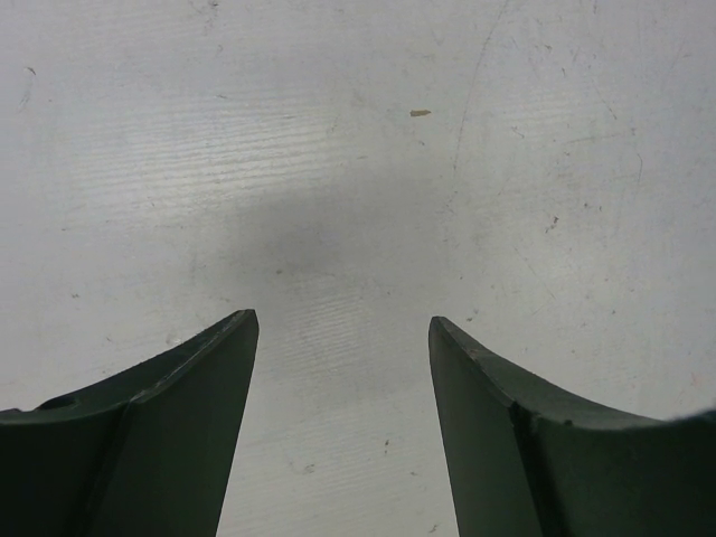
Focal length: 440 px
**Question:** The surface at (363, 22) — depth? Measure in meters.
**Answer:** approx. 0.242 meters

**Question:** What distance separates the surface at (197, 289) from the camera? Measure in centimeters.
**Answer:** approx. 24.9 centimeters

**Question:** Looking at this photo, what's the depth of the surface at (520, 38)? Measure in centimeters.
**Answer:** approx. 26.1 centimeters

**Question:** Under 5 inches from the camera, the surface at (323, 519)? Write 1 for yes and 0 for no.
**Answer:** 0

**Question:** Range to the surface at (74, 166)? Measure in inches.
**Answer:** approx. 8.9 inches

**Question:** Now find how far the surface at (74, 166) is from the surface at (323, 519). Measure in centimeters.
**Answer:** approx. 26.0 centimeters

